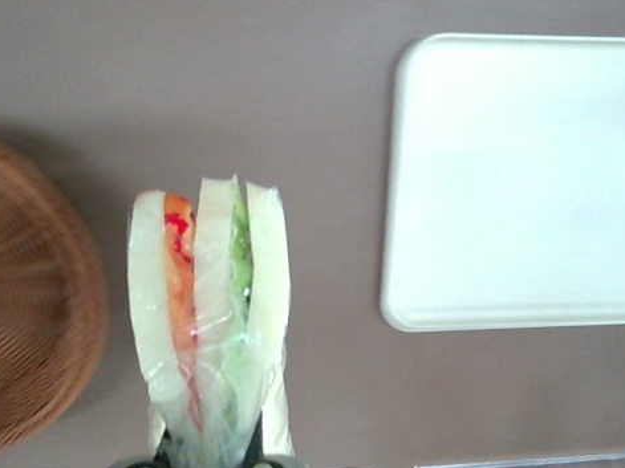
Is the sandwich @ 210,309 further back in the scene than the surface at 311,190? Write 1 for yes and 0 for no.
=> 0
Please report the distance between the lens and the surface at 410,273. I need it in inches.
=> 19.1
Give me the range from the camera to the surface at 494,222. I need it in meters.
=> 0.480
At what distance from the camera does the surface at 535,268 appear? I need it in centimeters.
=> 49.9
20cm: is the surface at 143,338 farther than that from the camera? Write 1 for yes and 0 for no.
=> 0
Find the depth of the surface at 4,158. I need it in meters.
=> 0.368
